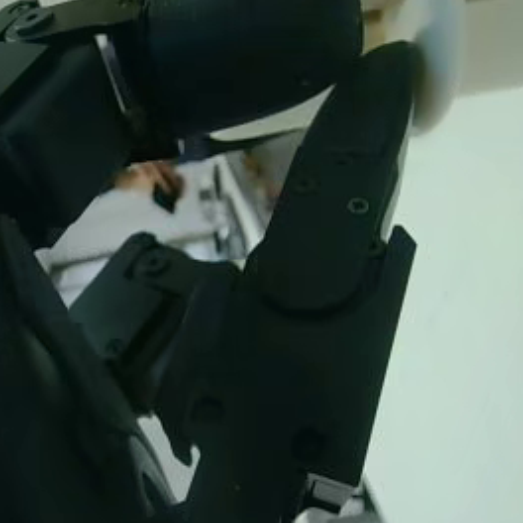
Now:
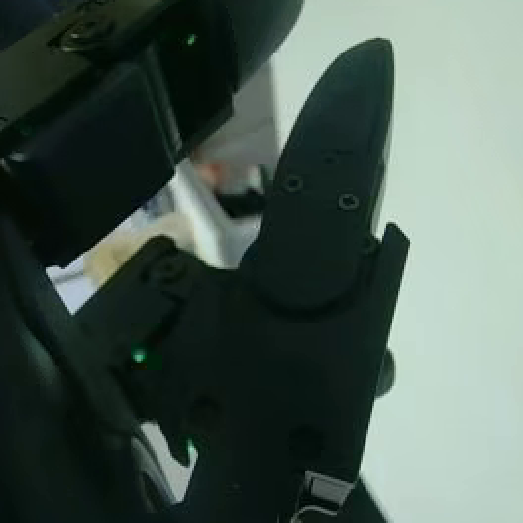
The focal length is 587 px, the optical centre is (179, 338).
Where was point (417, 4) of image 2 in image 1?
[502, 111]
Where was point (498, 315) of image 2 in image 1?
out of view
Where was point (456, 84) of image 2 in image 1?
out of view
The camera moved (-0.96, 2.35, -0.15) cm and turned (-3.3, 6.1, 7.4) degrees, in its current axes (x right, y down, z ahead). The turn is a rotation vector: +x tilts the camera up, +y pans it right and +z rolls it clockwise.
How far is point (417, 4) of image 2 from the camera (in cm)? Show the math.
Match in image 1: (502, 111)
Lens distortion: small
Without the rotation = (502, 111) rotated by (3.3, -6.1, -7.4) degrees = (399, 48)
Shift in y = 48 - 4 = 44 px
Pixels from centre = 48 - 338 = -290 px
Depth = (focal length * move down - pixels from centre * move ahead) / shift = (587 * 2.35 - (-290) * (-0.15)) / 44 = (1379.45 - 43.5) / 44 = 1335.95 / 44 = 30.4 cm
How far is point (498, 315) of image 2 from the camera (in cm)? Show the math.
Match in image 1: out of view, so can't triangulate
Depth ~ 32.9 cm
